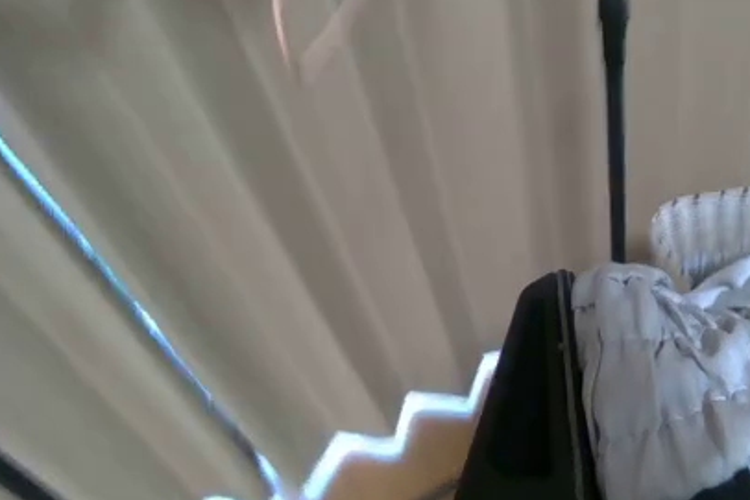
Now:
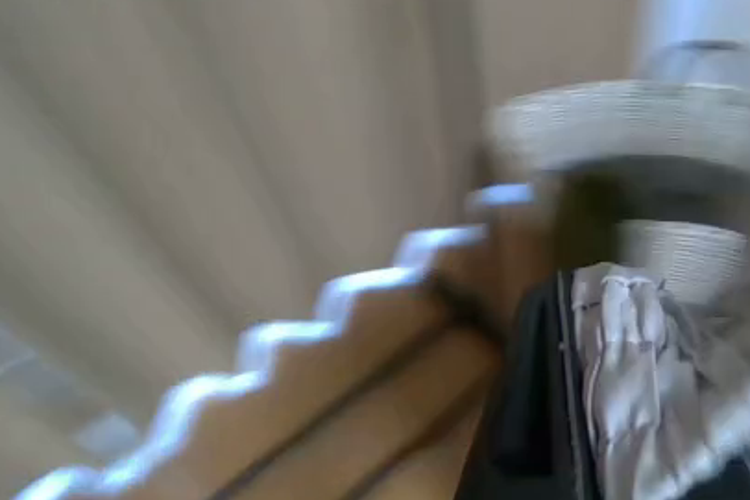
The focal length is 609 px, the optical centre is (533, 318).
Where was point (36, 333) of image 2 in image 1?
[228, 376]
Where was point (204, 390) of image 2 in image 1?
[346, 448]
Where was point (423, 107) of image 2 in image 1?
[578, 214]
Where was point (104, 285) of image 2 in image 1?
[287, 342]
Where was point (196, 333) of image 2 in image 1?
[350, 394]
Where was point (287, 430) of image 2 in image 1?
[411, 498]
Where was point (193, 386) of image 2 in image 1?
[338, 443]
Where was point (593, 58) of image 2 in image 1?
[746, 178]
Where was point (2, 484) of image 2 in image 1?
out of view
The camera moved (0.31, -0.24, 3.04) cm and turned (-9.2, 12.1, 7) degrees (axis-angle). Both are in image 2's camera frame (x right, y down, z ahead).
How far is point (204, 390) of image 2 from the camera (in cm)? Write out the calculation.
Match in image 1: (346, 448)
Lens distortion: small
Without the rotation = (346, 448) rotated by (9.2, -12.1, -7) degrees = (213, 387)
Parallax in x = 213 − 204 = 9 px, too small to triangulate
Depth ≈ 109.5 cm
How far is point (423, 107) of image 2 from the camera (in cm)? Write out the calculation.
Match in image 1: (578, 214)
Lens distortion: small
Without the rotation = (578, 214) rotated by (9.2, -12.1, -7) degrees = (428, 111)
Parallax in x = 428 − 423 = 5 px, too small to triangulate
Depth ≈ 103.1 cm
